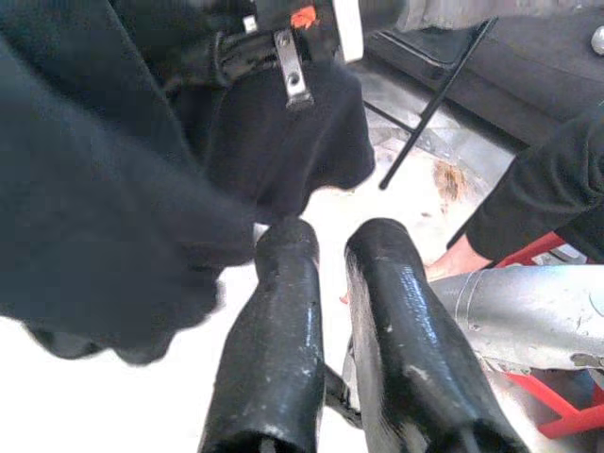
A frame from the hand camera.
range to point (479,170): 1.233 m
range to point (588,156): 0.487 m
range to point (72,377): 0.700 m
